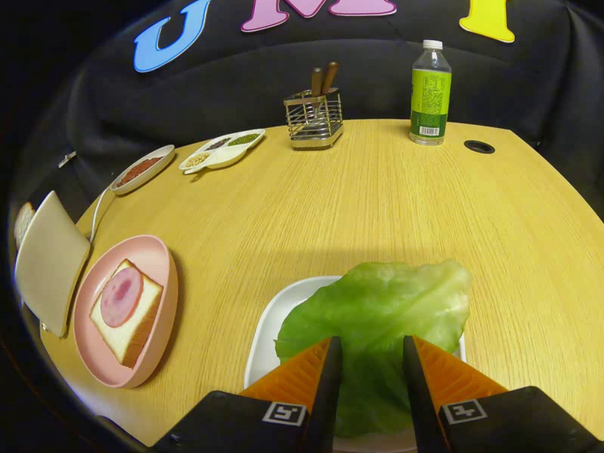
Q: How far into the scene is the white tray at (271, 332), counting from the camera (inches)?
A: 6.5 inches or so.
Q: How far is it from the green-labelled bottle at (430, 95) over to the white tray at (271, 332) (inches)?
A: Somewhere around 15.6 inches.
Q: How far from the camera would you say the green-labelled bottle at (430, 95) is (inches)?
A: Depth: 11.4 inches.
Q: camera to pixel (268, 155) distance pls
Measure in inches.
A: 17.6 inches from the camera.
Q: Depth-wise, pixel (498, 397) or pixel (283, 188): which comes first?
A: The nearer one is pixel (498, 397).
Q: I need to know: is pixel (428, 214) over 21 inches from the camera?
A: no
